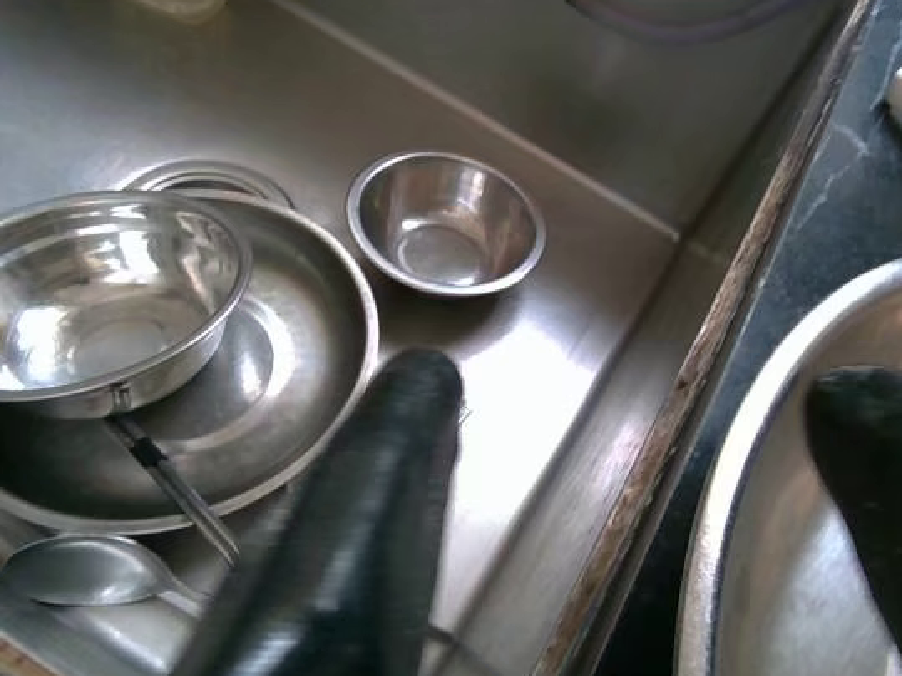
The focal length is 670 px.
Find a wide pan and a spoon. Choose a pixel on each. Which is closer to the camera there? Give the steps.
Wide pan: at (293, 384), depth ≈ 34.2 cm
Spoon: at (67, 569), depth ≈ 26.7 cm
Compare the depths: 26.7 < 34.2
Closer to the camera: spoon
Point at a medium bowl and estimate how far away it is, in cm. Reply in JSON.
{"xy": [111, 300], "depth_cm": 33.8}
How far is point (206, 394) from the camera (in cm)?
33.2
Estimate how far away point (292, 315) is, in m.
0.36
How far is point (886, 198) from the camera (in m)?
0.19
